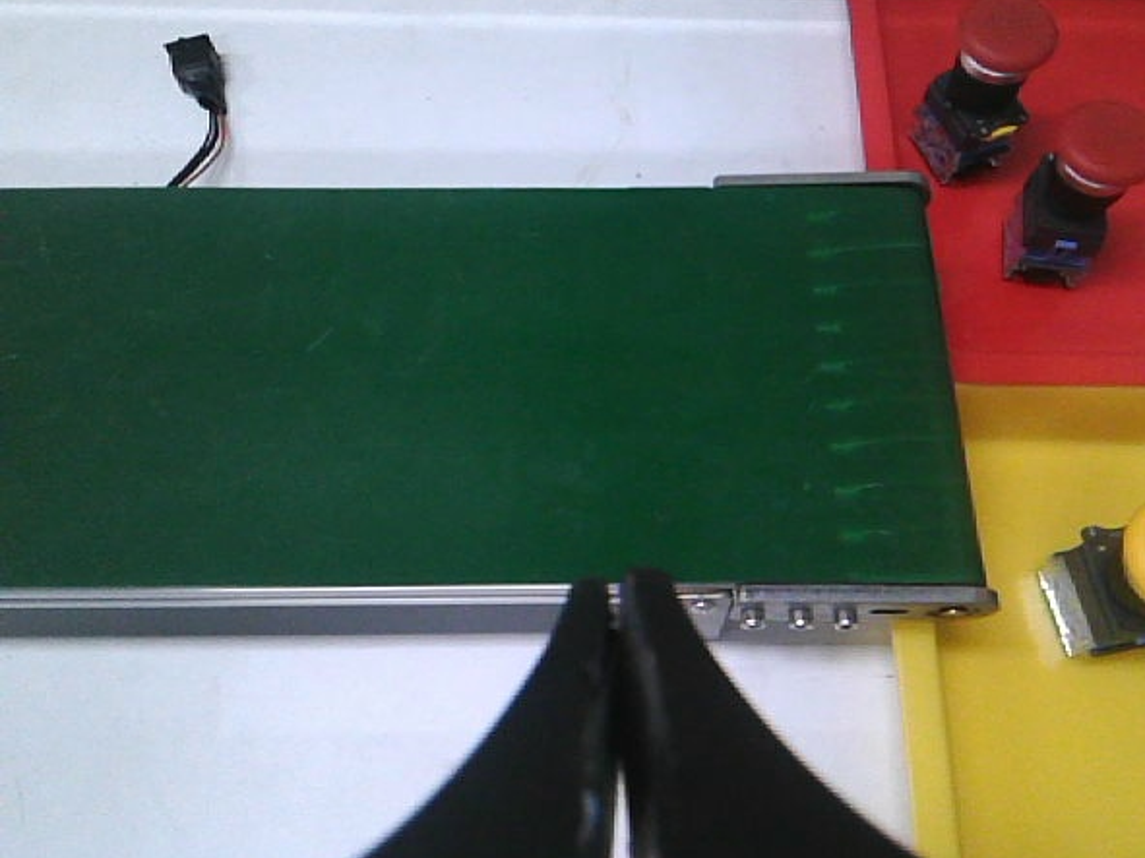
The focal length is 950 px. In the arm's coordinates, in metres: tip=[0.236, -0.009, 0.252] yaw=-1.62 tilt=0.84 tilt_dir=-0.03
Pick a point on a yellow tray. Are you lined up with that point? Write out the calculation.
Yellow tray: at (1056, 766)
Where the gripper would land if lowered straight down: (657, 807)
Error right in the picture ≈ 0.137 m
Error up in the picture ≈ 0.011 m
Picture right, in the arm's axes = (cos(yaw), sin(yaw)) = (cos(-1.62), sin(-1.62)) = (-0.049, -0.999)
Picture up, in the arm's axes = (-sin(yaw), cos(yaw)) = (0.999, -0.049)
Move = error right × picture right + error up × picture up = 0.137 × (-0.049, -0.999) + 0.011 × (0.999, -0.049) = (0.004, -0.137) m
Goal = tip + move = (0.236, -0.009) + (0.004, -0.137) = (0.240, -0.146) m
Length of the move = √(0.004² + (-0.137)²) = 0.137 m
Lined up (within 0.02 m)? 0.137 ≥ 0.02, so no
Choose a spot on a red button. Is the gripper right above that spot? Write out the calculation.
Red button: at (1010, 33)
Where the gripper would land if lowered straight down: (657, 807)
Error right in the picture ≈ 0.147 m
Error up in the picture ≈ 0.267 m
Picture right, in the arm's axes = (cos(yaw), sin(yaw)) = (cos(-1.62), sin(-1.62)) = (-0.049, -0.999)
Picture up, in the arm's axes = (-sin(yaw), cos(yaw)) = (0.999, -0.049)
Move = error right × picture right + error up × picture up = 0.147 × (-0.049, -0.999) + 0.267 × (0.999, -0.049) = (0.260, -0.160) m
Goal = tip + move = (0.236, -0.009) + (0.260, -0.160) = (0.496, -0.169) m
Length of the move = √(0.260² + (-0.160)²) = 0.305 m
Lined up (within 0.02 m)? 0.305 ≥ 0.02, so no
